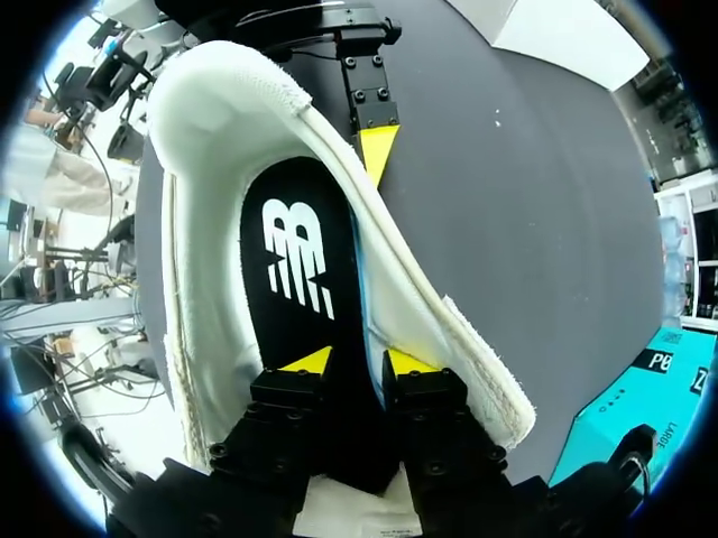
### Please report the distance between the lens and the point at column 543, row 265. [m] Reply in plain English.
The depth of the point at column 543, row 265 is 0.138 m.

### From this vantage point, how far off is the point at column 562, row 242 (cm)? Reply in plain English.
The camera is separated from the point at column 562, row 242 by 13.7 cm.

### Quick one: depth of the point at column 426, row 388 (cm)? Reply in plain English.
The depth of the point at column 426, row 388 is 7.5 cm.

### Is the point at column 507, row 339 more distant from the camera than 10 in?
No

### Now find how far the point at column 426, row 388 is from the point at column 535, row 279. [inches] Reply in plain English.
The point at column 426, row 388 lies at a distance from the point at column 535, row 279 of about 5.0 in.

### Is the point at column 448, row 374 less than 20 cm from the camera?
Yes

